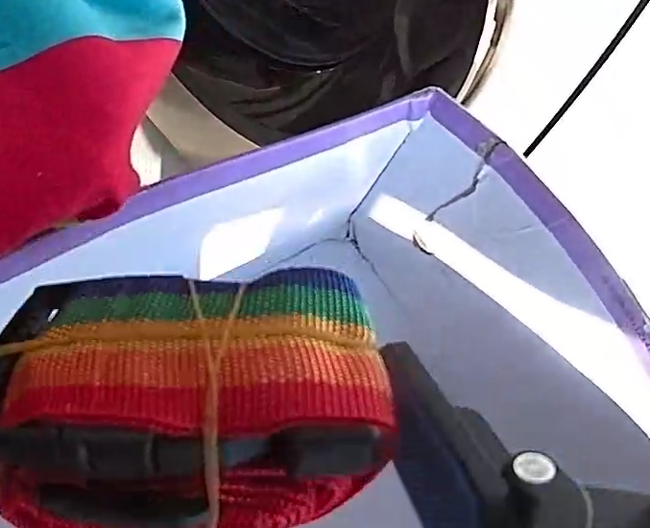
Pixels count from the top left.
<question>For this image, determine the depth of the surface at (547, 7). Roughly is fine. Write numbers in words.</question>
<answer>thirty-four centimetres</answer>
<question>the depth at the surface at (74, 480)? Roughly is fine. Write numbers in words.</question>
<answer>nine centimetres</answer>
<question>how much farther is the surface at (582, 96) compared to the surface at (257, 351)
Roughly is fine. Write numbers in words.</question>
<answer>twenty-nine centimetres</answer>
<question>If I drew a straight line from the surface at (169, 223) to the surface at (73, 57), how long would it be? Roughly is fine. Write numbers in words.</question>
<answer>seven centimetres</answer>
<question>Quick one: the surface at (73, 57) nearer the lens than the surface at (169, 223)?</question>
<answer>yes</answer>
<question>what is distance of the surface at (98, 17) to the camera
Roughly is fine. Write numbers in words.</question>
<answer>sixteen centimetres</answer>
